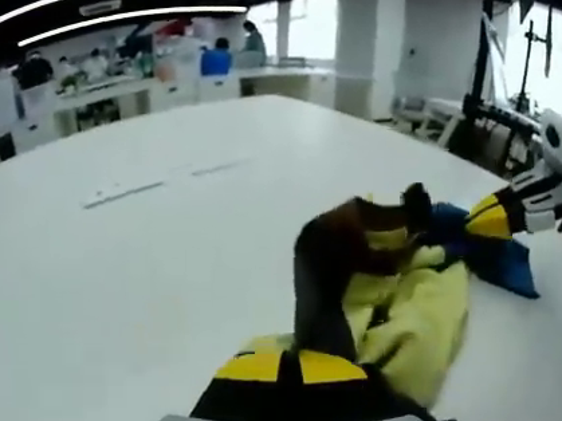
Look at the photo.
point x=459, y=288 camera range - 0.20 m
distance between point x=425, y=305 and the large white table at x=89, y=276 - 0.31 m
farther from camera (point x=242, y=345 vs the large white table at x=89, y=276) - the large white table at x=89, y=276
